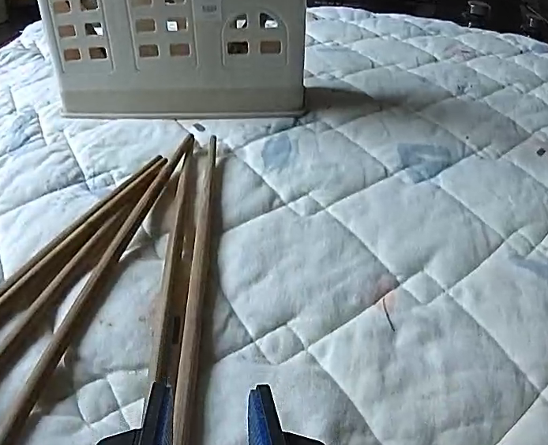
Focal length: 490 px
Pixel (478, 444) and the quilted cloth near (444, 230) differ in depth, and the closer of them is pixel (478, 444).
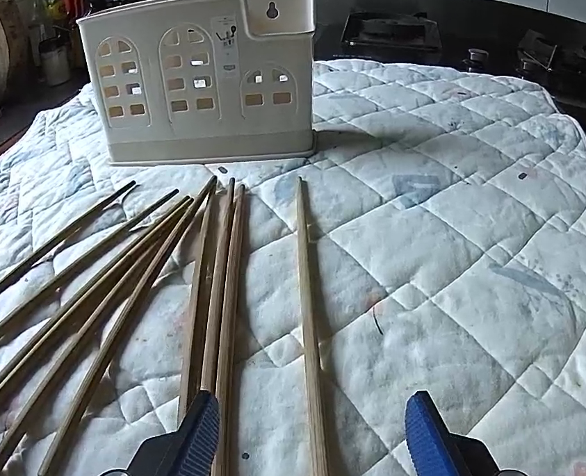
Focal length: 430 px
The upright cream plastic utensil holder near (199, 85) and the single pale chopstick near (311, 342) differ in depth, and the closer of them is the single pale chopstick.
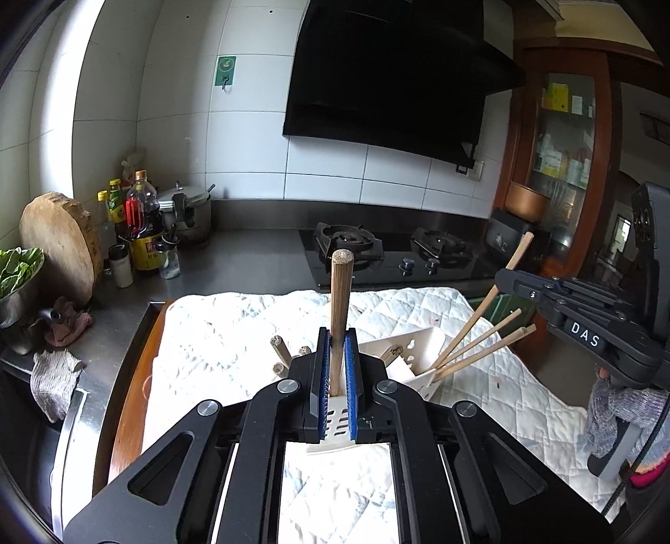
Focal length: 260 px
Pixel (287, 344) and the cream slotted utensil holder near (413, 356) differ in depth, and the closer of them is the cream slotted utensil holder near (413, 356).
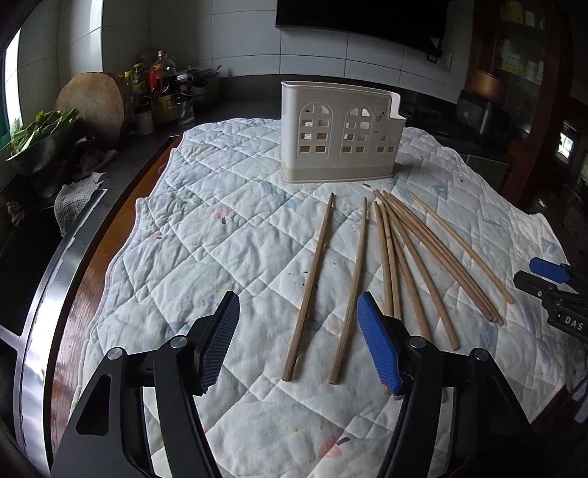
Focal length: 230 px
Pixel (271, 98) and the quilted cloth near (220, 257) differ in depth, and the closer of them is the quilted cloth near (220, 257).
